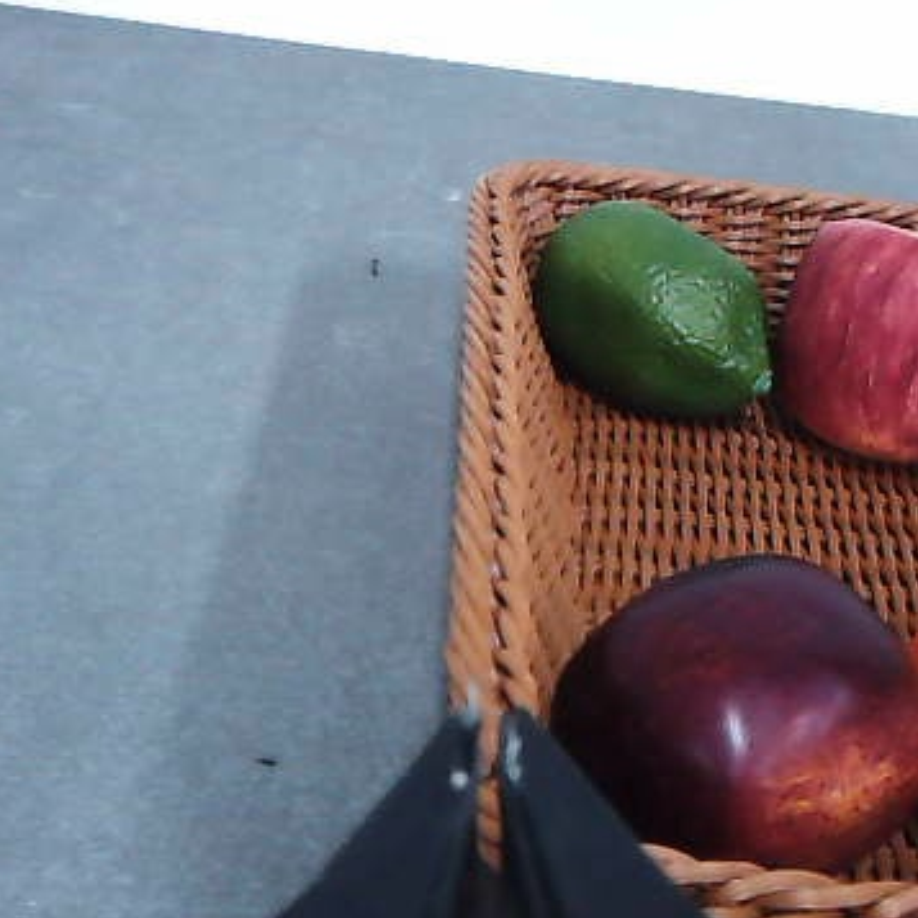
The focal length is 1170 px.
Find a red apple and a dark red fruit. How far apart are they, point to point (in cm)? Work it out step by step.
Red apple: pixel (906, 338), depth ≈ 32.8 cm
Dark red fruit: pixel (752, 713), depth ≈ 19.8 cm
Offset in the image plane ≈ 10.5 cm
Depth offset = 32.8 − 19.8 = 13.0 cm
Total distance = √(offset in the image plane² + depth offset²) = √(10.5² + 13.0²) = 16.7 cm
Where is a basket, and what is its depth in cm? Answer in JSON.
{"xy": [507, 497], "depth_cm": 23.9}
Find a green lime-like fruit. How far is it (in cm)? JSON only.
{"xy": [654, 312], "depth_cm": 34.5}
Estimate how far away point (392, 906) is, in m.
0.086
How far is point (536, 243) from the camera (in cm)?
38.4
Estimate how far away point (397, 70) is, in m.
0.669
